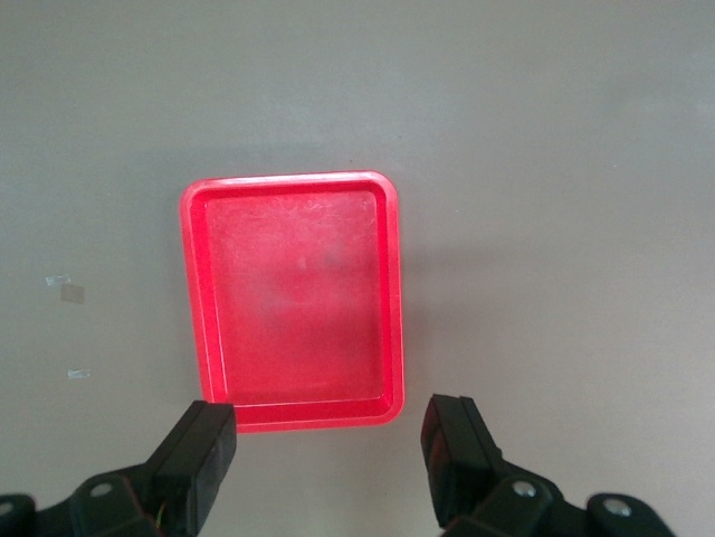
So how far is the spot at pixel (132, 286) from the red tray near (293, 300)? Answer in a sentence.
It comes to 8.4 inches.
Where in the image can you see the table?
(559, 168)
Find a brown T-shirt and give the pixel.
I don't see a brown T-shirt.
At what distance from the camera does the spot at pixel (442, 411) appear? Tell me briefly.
Roughly 8.6 inches.
